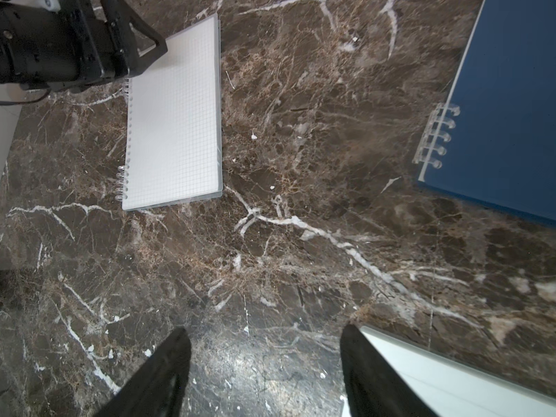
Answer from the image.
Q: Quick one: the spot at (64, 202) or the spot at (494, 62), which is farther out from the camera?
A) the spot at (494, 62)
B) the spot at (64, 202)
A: B)
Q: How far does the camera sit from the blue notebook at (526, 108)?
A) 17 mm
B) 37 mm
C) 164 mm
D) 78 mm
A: C)
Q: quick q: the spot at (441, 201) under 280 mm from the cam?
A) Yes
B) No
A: A)
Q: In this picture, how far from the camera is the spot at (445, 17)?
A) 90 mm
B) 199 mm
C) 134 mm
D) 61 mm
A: B)
